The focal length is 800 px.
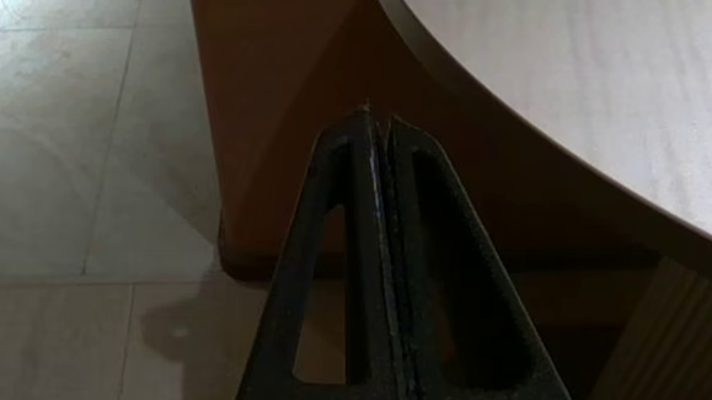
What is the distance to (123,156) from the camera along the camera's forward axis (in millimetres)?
1214

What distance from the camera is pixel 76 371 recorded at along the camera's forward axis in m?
0.988

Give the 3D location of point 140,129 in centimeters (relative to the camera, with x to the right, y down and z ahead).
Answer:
(-34.0, -11.2, 124.8)

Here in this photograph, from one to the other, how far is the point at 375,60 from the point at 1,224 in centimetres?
63.2

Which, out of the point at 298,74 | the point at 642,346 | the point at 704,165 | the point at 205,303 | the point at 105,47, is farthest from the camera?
the point at 105,47

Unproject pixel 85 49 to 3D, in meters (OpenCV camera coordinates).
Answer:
(-0.472, -0.263, 1.367)

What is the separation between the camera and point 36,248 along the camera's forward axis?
110.3 centimetres

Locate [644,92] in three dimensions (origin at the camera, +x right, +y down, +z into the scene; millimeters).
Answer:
(108, -40, 305)

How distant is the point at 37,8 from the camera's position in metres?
1.441

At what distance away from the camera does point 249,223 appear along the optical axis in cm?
102.6

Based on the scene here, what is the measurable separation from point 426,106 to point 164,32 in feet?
2.272

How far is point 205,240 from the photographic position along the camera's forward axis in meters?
1.118

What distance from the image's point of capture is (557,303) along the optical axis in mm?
1070

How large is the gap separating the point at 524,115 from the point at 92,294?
2.887 feet

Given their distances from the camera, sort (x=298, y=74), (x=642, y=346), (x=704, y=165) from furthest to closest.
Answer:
(x=298, y=74) → (x=642, y=346) → (x=704, y=165)

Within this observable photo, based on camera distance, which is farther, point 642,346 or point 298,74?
point 298,74

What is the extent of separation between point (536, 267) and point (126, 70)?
742 millimetres

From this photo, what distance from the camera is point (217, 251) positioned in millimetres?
1107

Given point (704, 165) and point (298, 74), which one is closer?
point (704, 165)

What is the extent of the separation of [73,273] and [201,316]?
0.635 ft

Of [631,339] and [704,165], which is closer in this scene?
[704,165]

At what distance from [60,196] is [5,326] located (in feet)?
0.723

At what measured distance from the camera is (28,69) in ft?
4.367
